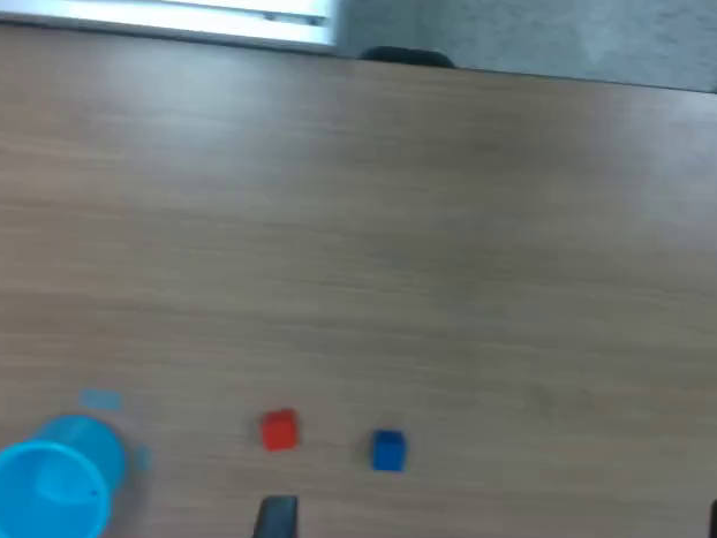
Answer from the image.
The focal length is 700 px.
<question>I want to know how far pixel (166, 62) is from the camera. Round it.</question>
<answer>55 cm</answer>
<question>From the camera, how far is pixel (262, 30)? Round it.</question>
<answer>49 cm</answer>
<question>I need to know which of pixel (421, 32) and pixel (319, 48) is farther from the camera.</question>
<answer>Pixel (421, 32)</answer>
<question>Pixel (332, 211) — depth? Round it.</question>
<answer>57 cm</answer>
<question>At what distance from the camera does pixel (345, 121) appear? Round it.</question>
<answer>56 cm</answer>
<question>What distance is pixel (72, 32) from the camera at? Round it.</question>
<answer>54 cm</answer>
